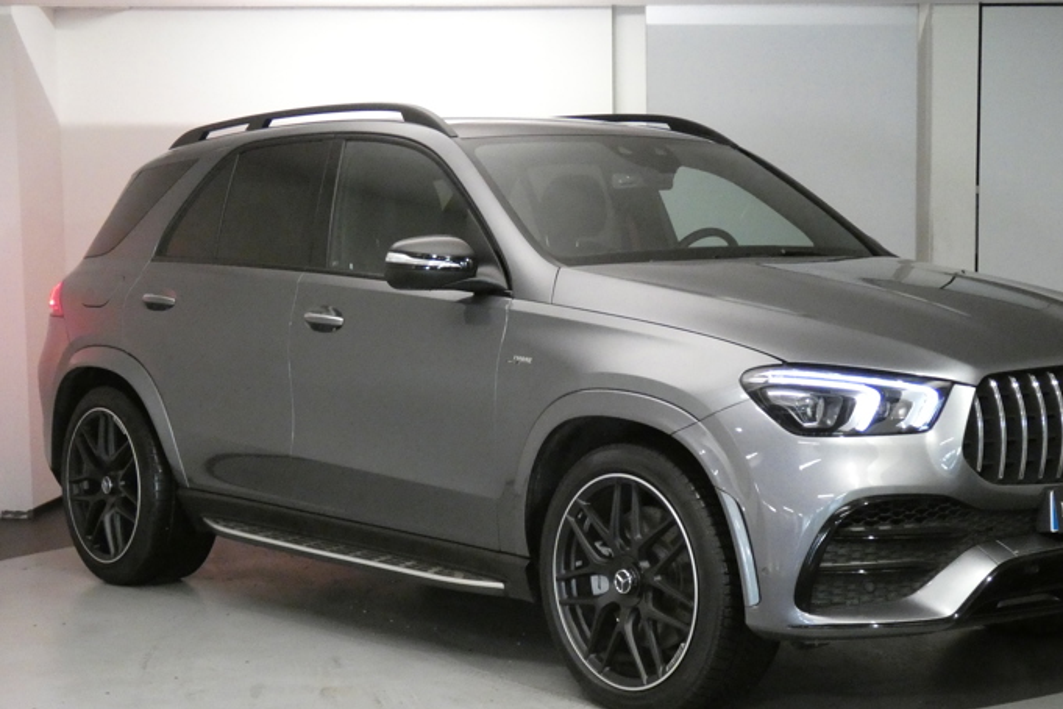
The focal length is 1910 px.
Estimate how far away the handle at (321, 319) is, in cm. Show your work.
Opposite edges: (304, 322), (343, 317)
Physical size ≈ 12.9 cm
Apparent size = √((343 - 304)² + (322 - 317)²) = 39 px
Distance = focal length · physical size / apparent size = 1910 · 12.9 / 39 = 631.8 cm
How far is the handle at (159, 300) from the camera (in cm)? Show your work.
Opposite edges: (141, 300), (176, 302)
Physical size ≈ 12.8 cm
Apparent size = √((176 - 141)² + (302 - 300)²) = 35 px
Distance = focal length · physical size / apparent size = 1910 · 12.8 / 35 = 698.5 cm
